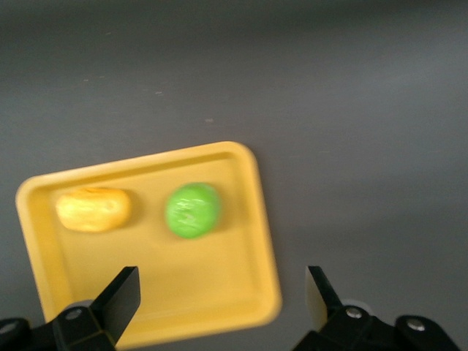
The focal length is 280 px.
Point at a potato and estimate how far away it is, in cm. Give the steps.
Location: (91, 210)
Edge pixels: (56, 210), (130, 210)
Size in pixels = 130 - 56 = 74 px
Physical size: about 9.4 cm
Depth = focal length * physical size / size in pixels = 280 * 9.4 / 74 = 35.6 cm
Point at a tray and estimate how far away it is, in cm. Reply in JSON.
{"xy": [208, 284], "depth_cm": 42.1}
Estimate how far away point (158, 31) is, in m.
0.396
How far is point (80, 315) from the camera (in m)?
0.107
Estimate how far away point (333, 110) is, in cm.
41.0
